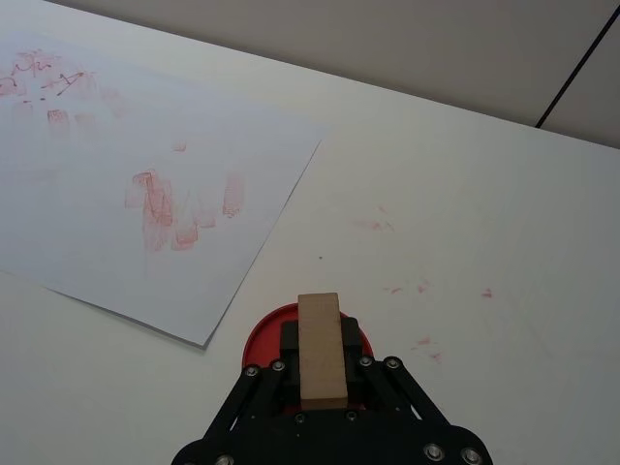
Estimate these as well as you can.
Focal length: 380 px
Where in the image do you see the wooden stamp, and how far from the camera (in centimetres)?
(320, 334), 15.2 centimeters
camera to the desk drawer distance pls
I can't tell, because I don't see any desk drawer.
